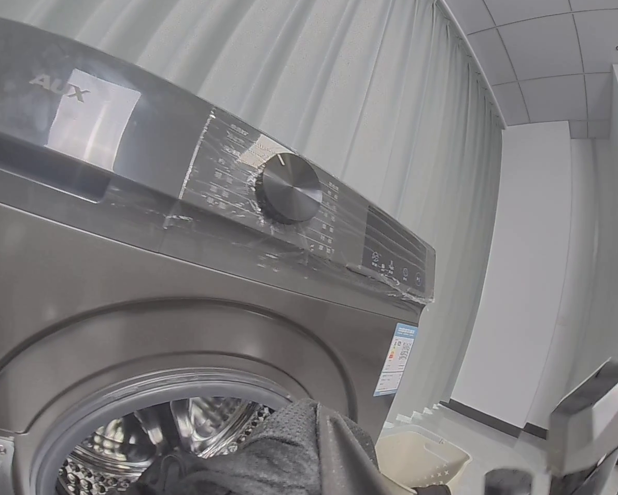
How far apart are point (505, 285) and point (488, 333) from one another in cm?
45.6

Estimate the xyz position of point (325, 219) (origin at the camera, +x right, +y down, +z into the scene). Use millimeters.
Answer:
(16, -27, 257)

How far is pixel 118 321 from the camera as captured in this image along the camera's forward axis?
6.44 inches

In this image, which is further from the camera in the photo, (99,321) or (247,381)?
(247,381)

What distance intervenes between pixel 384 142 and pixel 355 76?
1.022 feet

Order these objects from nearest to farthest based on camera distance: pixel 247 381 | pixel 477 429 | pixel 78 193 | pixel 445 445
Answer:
pixel 78 193 < pixel 247 381 < pixel 445 445 < pixel 477 429

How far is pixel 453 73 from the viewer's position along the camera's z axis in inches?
63.81

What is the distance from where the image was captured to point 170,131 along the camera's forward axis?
17.0 cm

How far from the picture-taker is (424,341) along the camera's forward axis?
1.545 meters

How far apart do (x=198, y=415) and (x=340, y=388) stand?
368mm

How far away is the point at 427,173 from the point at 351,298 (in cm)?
132.1

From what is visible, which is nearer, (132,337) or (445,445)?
(132,337)

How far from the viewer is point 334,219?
10.46 inches

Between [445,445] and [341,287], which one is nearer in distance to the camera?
[341,287]

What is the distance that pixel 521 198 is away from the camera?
2156mm

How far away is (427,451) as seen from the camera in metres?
0.730

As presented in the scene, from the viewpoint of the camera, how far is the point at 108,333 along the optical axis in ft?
0.526

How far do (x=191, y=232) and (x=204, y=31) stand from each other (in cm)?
78.7

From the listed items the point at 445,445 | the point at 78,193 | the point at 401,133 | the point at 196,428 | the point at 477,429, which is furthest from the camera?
the point at 477,429

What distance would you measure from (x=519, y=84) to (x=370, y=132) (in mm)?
2171

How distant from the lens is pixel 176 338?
0.630ft

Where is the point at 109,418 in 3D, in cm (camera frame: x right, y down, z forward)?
(-15.6, 13.0, 15.3)

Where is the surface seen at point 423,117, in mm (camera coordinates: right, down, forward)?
(627, -721, 1343)
